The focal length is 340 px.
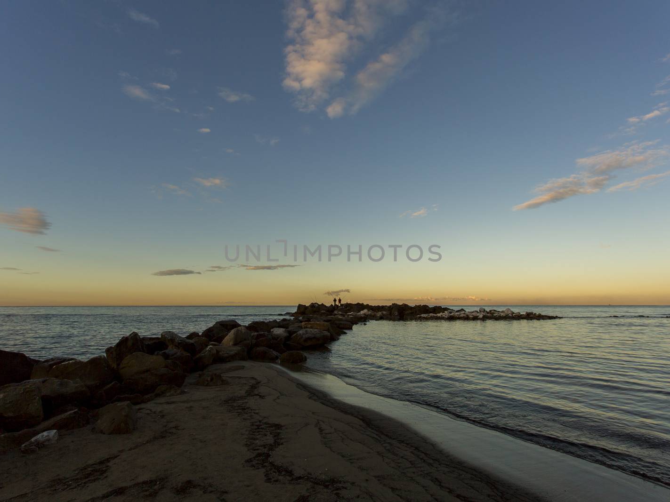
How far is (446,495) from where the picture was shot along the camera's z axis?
4.57m

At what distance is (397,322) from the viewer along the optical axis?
4920cm

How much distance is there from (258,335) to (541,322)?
45303mm

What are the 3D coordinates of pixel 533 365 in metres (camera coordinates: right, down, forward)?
(8.69, 5.09, 15.01)

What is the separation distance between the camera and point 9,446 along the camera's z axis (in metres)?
5.39

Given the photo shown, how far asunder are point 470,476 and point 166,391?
7688 mm

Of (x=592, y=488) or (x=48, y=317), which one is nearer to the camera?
(x=592, y=488)

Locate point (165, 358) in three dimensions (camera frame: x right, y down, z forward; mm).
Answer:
(-6065, 3887, 12058)

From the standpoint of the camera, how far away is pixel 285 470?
487 cm

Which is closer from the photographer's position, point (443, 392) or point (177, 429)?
point (177, 429)

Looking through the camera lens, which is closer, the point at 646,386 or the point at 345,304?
the point at 646,386

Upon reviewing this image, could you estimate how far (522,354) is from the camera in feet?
60.2

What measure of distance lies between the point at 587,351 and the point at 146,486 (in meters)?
22.6

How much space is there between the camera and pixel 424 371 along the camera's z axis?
14.0 metres

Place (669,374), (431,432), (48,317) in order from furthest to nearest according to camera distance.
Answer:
(48,317), (669,374), (431,432)

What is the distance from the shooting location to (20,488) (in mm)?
4290

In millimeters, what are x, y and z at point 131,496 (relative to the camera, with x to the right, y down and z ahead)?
(-2447, 2975, 4053)

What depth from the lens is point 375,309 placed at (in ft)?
218

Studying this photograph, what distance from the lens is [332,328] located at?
31.2 metres

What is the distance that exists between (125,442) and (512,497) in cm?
614

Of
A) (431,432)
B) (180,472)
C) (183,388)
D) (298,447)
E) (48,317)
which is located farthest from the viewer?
(48,317)

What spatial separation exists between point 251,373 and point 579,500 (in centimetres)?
1029

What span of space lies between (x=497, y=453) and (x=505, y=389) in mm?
5267
